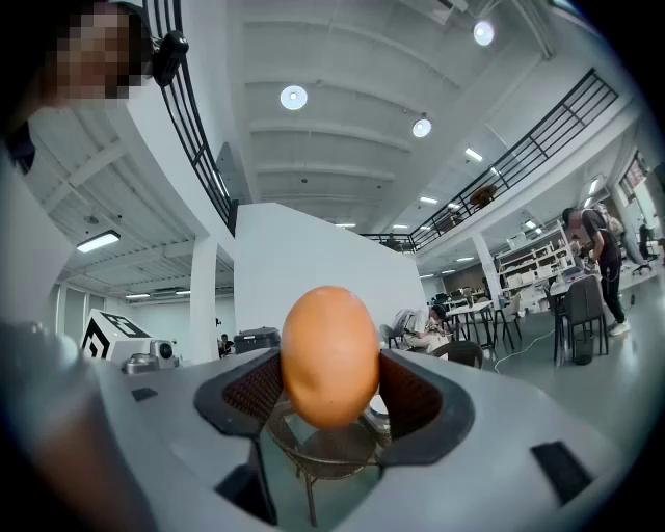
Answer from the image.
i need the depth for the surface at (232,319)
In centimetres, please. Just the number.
400
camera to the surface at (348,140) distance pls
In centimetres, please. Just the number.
399
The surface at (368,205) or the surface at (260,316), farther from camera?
surface at (368,205)
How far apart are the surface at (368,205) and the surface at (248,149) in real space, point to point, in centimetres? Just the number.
531
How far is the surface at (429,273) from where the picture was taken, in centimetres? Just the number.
674
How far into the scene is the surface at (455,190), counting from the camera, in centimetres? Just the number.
544
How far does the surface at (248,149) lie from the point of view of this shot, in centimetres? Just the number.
322
